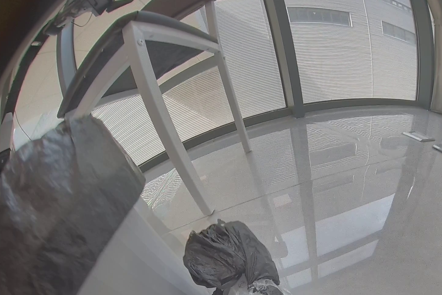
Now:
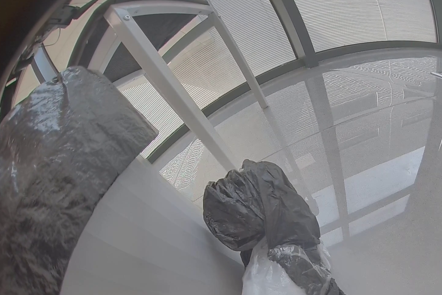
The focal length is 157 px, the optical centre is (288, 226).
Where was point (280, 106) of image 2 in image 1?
[262, 153]
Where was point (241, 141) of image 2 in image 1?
[221, 181]
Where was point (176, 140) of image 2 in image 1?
[161, 162]
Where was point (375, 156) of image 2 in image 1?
[338, 217]
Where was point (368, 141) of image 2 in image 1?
[334, 201]
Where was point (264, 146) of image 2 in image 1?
[241, 191]
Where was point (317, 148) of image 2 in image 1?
[287, 203]
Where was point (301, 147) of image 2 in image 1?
[274, 199]
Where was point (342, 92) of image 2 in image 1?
[320, 148]
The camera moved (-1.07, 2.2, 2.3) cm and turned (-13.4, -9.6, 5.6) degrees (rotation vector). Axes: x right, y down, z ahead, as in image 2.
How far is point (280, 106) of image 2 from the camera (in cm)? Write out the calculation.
In image 1: (262, 153)
Lens distortion: too large to triangulate
Estimated depth ≈ 45.0 cm
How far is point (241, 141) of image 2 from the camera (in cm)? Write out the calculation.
In image 1: (221, 181)
Lens distortion: too large to triangulate
Estimated depth ≈ 40.5 cm
